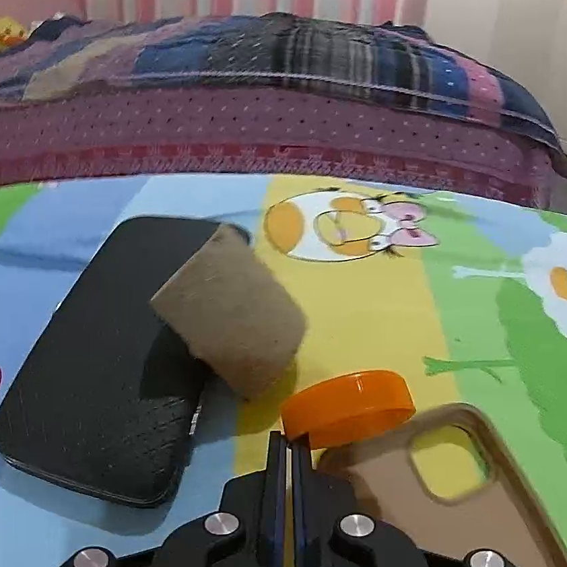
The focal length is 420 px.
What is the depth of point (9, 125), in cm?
79.9
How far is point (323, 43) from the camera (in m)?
0.774
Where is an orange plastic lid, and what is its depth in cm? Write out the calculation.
Location: (341, 410)
Edges: (283, 425), (409, 392)
Size in the image = √((409 − 283)² + (425 − 392)²) = 130 px
True size ≈ 3.6 cm
Distance from the camera = focal length × true size / size in the image = 420 × 3.6 / 130 = 11.6 cm
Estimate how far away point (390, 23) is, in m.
2.051
